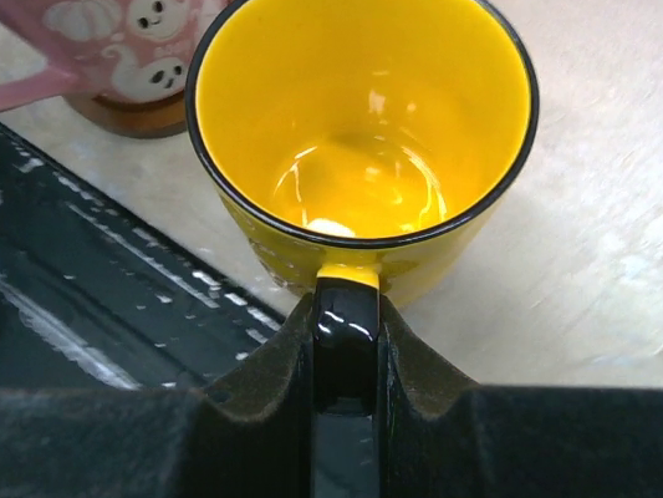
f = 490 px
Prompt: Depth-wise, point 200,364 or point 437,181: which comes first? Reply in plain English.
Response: Point 437,181 is nearer the lens.

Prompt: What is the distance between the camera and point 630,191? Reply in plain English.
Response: I'd estimate 21.6 cm.

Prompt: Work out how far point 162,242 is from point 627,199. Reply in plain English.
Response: It comes to 22.0 cm.

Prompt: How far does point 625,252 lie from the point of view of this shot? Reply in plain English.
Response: Somewhere near 21.2 cm.

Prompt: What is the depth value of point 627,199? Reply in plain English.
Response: It's 21.6 cm away.

